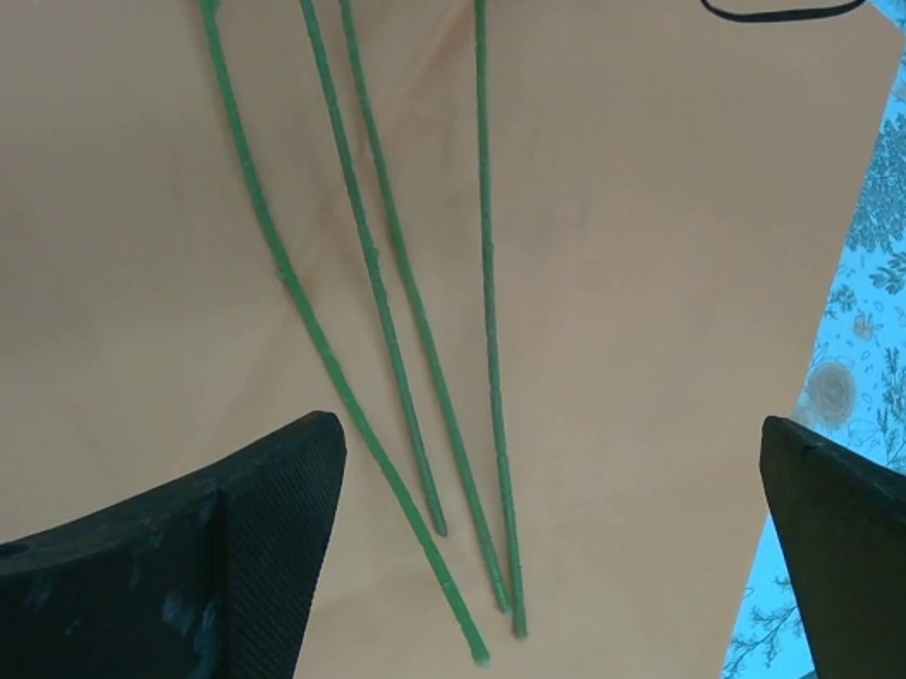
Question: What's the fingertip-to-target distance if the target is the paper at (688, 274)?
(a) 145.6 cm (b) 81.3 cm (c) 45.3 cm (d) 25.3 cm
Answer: (d) 25.3 cm

